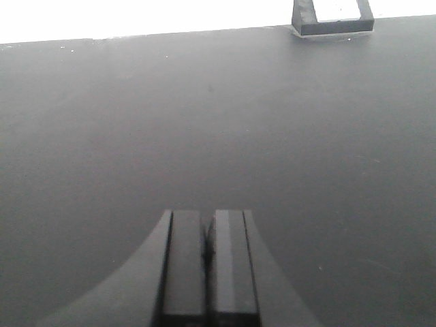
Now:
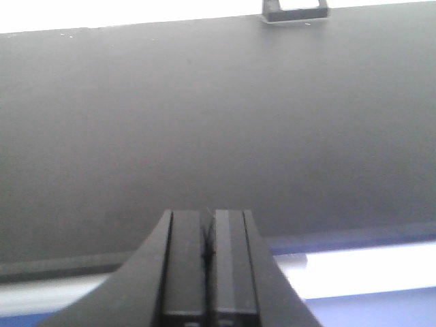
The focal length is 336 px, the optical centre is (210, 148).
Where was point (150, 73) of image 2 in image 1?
[164, 105]
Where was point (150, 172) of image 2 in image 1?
hidden
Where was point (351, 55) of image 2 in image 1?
[414, 85]
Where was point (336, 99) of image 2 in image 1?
[415, 154]
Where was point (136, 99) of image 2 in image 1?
[147, 145]
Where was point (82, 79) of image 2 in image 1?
[80, 111]
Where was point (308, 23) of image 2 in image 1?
[348, 38]
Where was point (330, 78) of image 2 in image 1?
[396, 120]
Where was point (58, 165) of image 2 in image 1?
[38, 262]
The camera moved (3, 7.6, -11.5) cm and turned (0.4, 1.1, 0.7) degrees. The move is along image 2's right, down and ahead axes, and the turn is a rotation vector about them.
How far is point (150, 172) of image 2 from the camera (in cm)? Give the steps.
Match in image 1: hidden, so can't triangulate
Estimated depth ~ 35.9 cm
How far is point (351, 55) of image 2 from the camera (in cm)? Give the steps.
Match in image 1: (414, 85)
Lens distortion: small
Without the rotation = (414, 85) rotated by (-0.4, -1.1, -0.7) degrees = (404, 86)
Parallax in x = 404 - 351 = 53 px
Pixels from centre = 404 - 210 = 194 px
Depth = (focal length * move right - pixels from centre * move ahead) / parallax = (336 * 3 - 194 * (-11.5)) / 53 = (1008 - (-2231)) / 53 = 3239 / 53 = 61.1 cm
